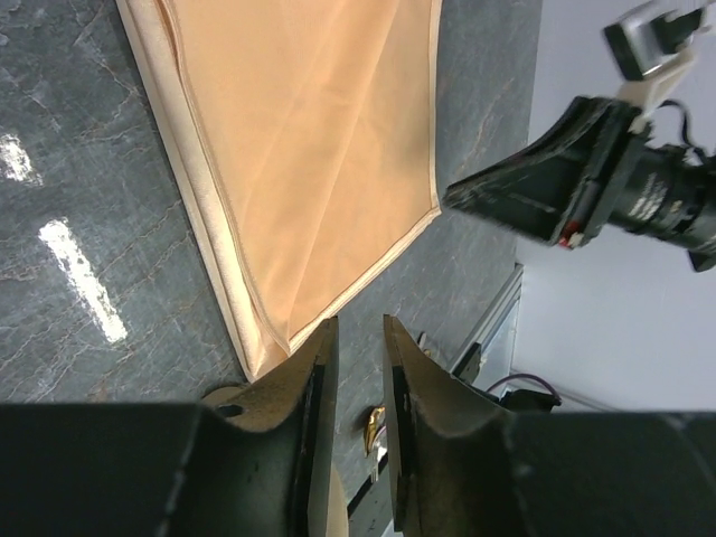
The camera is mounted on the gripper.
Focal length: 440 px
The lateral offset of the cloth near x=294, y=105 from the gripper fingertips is 38 mm left.
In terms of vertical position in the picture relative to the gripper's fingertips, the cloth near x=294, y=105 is further up.
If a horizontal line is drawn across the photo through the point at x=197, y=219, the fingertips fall below it.
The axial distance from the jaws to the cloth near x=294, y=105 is 150 mm.
